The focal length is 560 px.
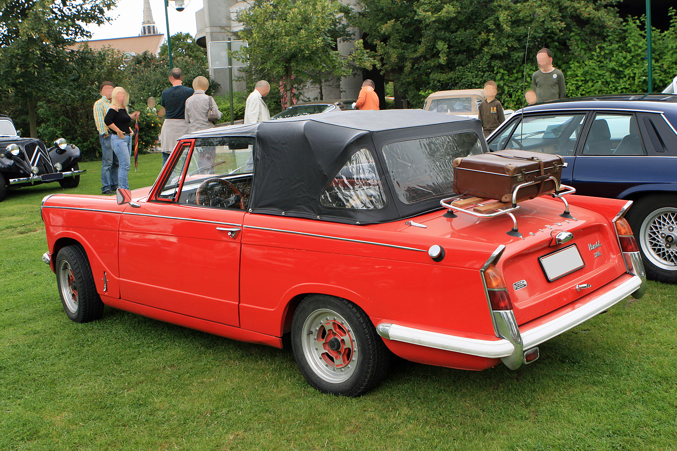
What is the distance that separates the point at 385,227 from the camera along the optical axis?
10.4ft

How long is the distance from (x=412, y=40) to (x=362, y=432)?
21946 mm

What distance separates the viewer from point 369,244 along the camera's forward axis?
3.12 metres

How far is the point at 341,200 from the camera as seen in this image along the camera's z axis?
341 centimetres

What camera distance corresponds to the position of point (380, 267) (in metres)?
3.08

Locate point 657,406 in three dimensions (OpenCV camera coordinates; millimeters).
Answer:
(1768, 1007, 3123)

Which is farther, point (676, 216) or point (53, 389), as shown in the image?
point (676, 216)

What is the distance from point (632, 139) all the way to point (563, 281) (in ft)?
8.91

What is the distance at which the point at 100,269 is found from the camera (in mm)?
4680

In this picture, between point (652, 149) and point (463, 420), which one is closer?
point (463, 420)

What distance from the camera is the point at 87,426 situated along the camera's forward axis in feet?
11.0

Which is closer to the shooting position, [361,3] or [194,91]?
[194,91]

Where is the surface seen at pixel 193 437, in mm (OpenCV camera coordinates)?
(-816, 1197, 3174)

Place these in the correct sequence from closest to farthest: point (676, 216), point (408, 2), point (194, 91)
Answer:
1. point (676, 216)
2. point (194, 91)
3. point (408, 2)

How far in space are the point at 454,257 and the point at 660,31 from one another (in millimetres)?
20787

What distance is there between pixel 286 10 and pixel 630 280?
20090 millimetres

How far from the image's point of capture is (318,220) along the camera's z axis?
3.43 m

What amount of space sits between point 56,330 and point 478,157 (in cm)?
387

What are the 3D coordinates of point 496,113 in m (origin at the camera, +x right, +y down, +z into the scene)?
(2.58, -1.82, 9.18)

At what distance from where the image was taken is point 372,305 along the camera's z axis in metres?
3.13

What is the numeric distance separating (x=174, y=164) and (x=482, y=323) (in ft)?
8.57

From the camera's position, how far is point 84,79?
762 inches

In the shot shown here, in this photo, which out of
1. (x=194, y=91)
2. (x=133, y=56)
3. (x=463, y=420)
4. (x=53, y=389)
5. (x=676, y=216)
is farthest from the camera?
(x=133, y=56)
